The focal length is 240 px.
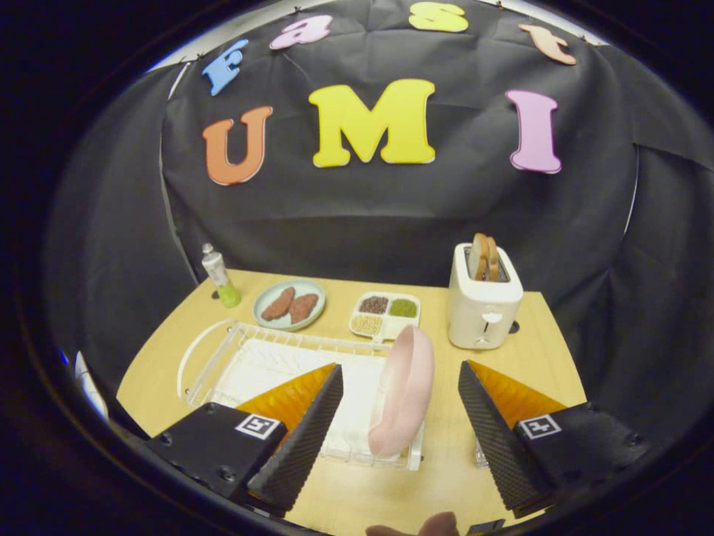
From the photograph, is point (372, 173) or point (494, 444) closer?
point (494, 444)

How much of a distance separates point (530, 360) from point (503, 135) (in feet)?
2.134

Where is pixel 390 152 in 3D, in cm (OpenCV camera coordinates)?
(7.3, -35.2, 56.6)

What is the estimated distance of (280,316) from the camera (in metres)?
0.592

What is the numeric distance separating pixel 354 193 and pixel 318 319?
1.313 feet

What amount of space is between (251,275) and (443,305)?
68.2cm

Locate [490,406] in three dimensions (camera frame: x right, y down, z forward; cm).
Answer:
(5.5, 7.0, 7.6)

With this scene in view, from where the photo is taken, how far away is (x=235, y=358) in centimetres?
45.7

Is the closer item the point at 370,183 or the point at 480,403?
the point at 480,403

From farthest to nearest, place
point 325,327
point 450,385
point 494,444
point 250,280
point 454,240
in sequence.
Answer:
point 250,280, point 454,240, point 325,327, point 450,385, point 494,444

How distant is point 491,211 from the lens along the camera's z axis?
0.585 metres

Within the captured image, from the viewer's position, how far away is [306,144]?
1.929 ft

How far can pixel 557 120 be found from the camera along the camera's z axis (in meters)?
0.355

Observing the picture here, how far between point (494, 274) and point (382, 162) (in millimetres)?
435

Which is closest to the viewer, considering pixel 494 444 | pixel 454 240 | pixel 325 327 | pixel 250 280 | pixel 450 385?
pixel 494 444

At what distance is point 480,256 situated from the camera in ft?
1.361

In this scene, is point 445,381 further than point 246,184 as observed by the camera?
No

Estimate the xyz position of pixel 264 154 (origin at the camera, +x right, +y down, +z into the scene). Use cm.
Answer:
(-30.5, -39.4, 61.9)

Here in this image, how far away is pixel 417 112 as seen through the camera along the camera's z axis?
483 mm

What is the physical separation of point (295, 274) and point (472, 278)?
1.998 feet

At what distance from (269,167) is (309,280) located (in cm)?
42.1

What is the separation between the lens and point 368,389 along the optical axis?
377mm

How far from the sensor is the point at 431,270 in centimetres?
72.5
